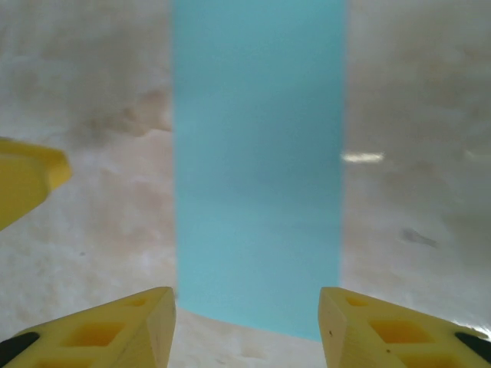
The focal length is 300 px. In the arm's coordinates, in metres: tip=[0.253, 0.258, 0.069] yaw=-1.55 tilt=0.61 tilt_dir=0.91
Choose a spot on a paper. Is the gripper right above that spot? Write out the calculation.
Paper: at (257, 169)
Spot straight below the gripper: (307, 250)
Offset right in the image ≈ -0.026 m
Offset up in the image ≈ 0.040 m
Image right, in the arm's axes = (cos(yaw), sin(yaw)) = (cos(-1.55), sin(-1.55)) = (0.021, -1.000)
Image up, in the arm's axes = (-sin(yaw), cos(yaw)) = (1.000, 0.021)
Move = offset right × image right + offset up × image up = -0.026 × (0.021, -1.000) + 0.040 × (1.000, 0.021) = (0.039, 0.027) m
Goal = tip + move = (0.253, 0.258) + (0.039, 0.027) = (0.292, 0.285) m
Distance to move = √(0.039² + 0.027²) = 0.047 m
Lined up (within 0.02 m)? 0.047 ≥ 0.02, so no
